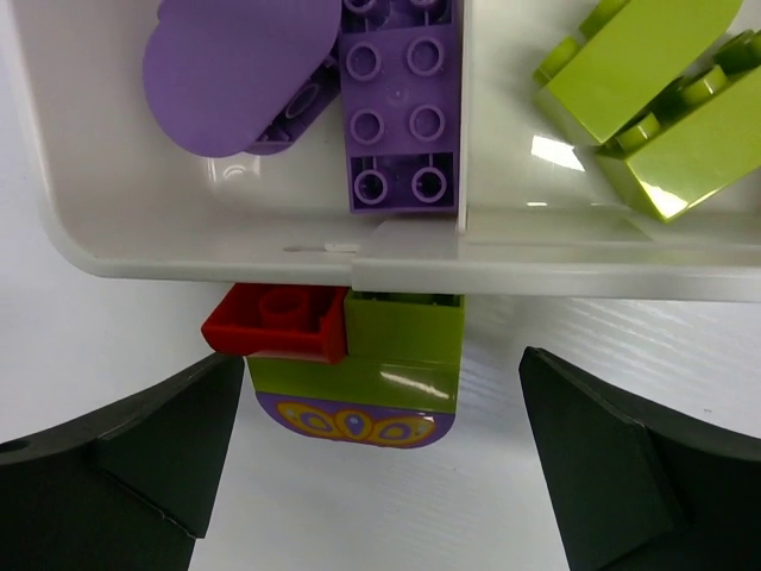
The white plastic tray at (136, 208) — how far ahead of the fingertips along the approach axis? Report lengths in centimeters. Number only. 2.5
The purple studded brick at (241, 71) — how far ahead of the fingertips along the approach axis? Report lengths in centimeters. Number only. 4.1
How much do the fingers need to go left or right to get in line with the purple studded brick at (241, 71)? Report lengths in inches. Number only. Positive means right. -1.4
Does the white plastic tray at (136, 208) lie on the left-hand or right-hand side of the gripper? left
